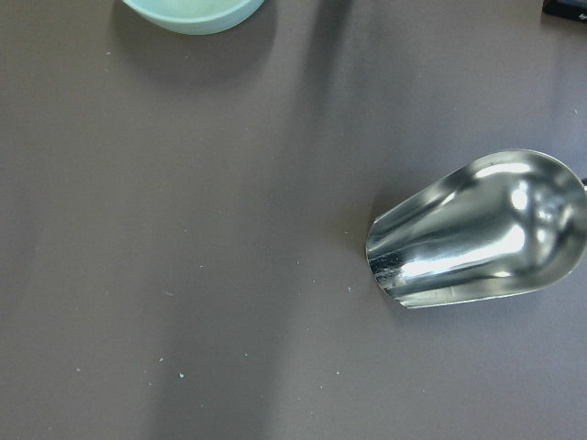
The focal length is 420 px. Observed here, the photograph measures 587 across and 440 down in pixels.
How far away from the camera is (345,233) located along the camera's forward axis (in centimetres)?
32.7

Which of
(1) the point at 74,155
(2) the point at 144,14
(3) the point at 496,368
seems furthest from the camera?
(1) the point at 74,155

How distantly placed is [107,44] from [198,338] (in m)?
0.247

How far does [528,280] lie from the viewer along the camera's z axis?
292 millimetres

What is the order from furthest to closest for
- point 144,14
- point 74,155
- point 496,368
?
point 74,155, point 496,368, point 144,14

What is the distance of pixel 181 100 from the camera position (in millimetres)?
339

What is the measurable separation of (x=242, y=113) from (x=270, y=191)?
66 millimetres

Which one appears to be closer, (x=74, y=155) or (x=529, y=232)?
(x=529, y=232)

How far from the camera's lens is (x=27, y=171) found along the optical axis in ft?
1.107

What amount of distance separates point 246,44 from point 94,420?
0.314 meters

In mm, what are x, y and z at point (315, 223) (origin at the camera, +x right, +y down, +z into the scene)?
(16, 4, 328)

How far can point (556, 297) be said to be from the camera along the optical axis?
31.7 cm

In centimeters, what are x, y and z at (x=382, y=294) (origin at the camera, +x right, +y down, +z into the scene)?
(6.6, 5.8, 32.2)

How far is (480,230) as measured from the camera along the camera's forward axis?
0.299 m

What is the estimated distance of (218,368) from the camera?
32.1 centimetres

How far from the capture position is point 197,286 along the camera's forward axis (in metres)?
0.326

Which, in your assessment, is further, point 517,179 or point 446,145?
point 446,145

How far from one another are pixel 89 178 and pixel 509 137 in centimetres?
33.1

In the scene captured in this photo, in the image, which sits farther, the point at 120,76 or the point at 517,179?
the point at 120,76

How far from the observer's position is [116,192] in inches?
13.15

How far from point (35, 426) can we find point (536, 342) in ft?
1.256

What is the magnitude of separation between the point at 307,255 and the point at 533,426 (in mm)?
208

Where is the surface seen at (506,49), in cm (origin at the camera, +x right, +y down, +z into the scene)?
(16.8, -13.4, 33.5)
